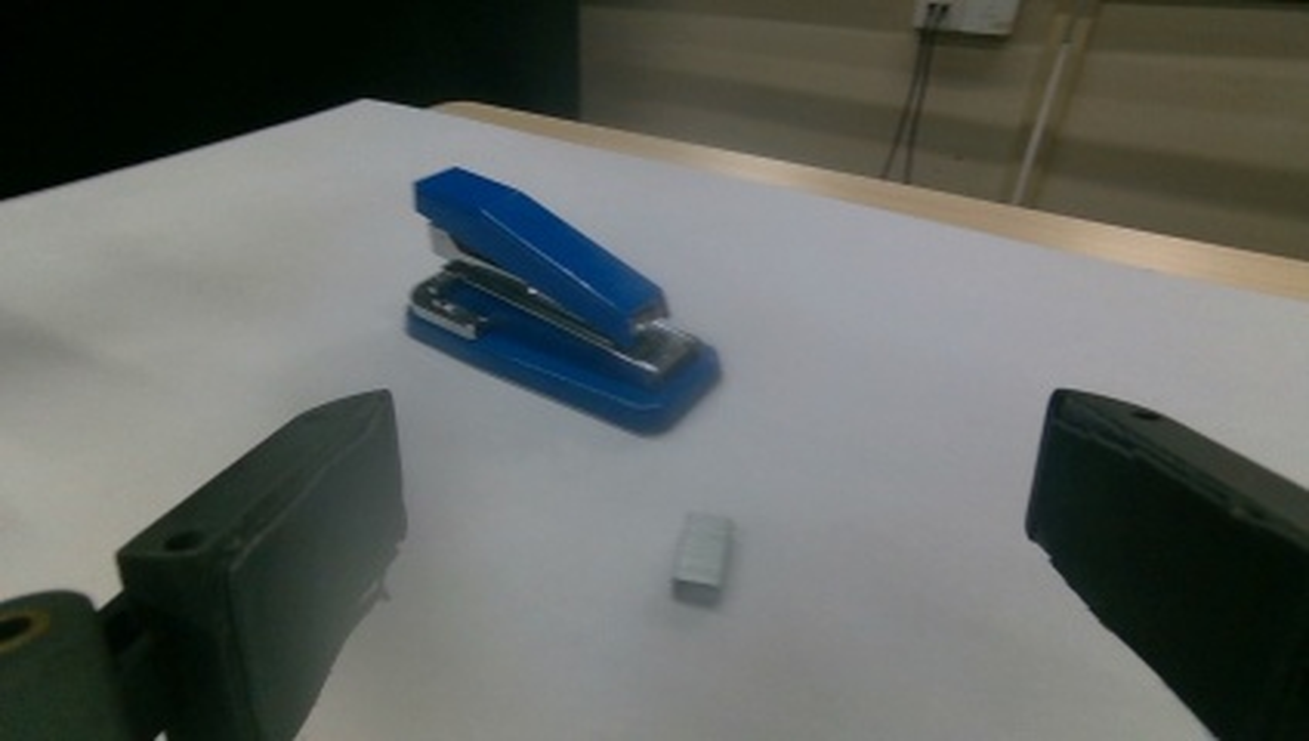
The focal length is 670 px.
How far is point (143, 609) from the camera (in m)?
0.058
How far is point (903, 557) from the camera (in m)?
0.187
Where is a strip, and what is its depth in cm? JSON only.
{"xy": [702, 557], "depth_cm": 18.7}
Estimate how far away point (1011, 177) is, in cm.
130.9
